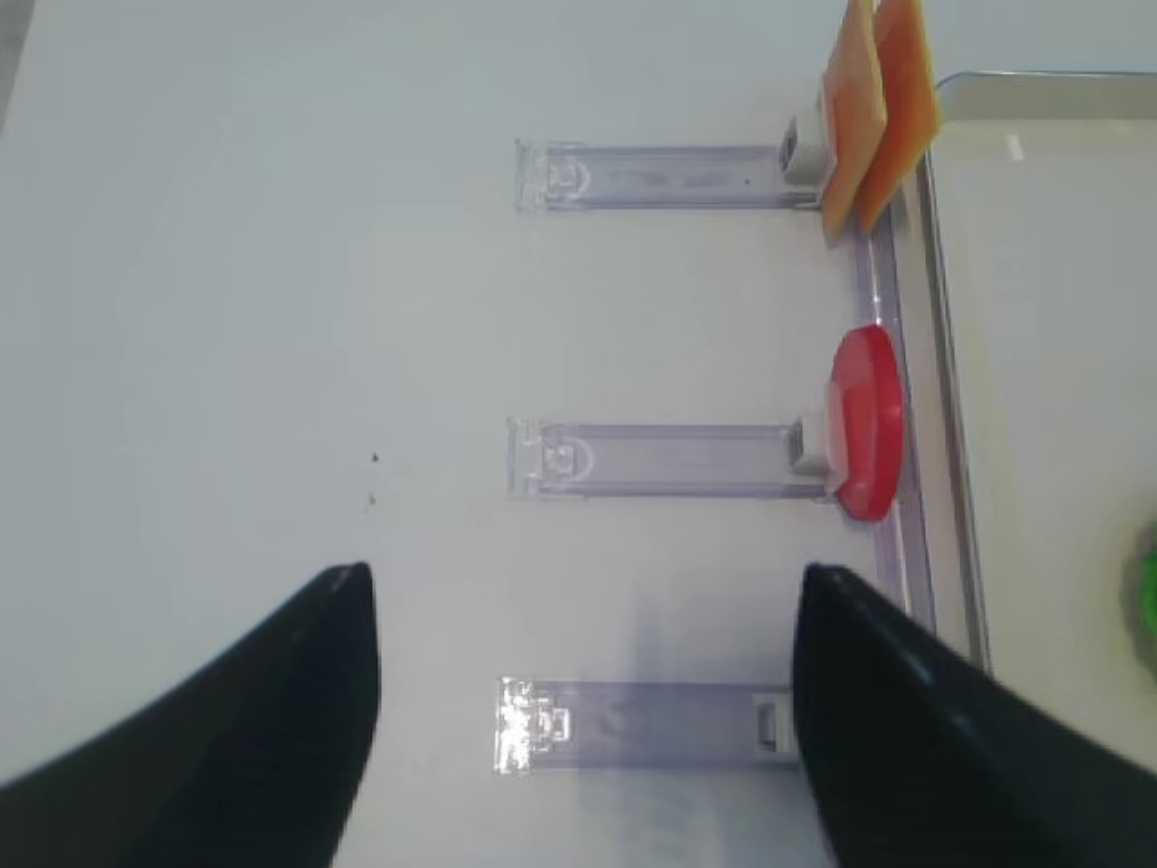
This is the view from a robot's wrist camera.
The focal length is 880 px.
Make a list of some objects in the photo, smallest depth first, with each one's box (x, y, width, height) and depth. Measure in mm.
red plastic disc: [832, 326, 72, 195]; 345 mm
orange plastic piece: [857, 0, 85, 230]; 370 mm
clear plastic rail: [494, 676, 303, 98]; 374 mm
orange plastic piece: [823, 0, 65, 241]; 391 mm
clear plastic rail: [508, 420, 318, 79]; 410 mm
white tray: [900, 74, 257, 695]; 441 mm
clear plastic rail: [515, 141, 308, 71]; 459 mm

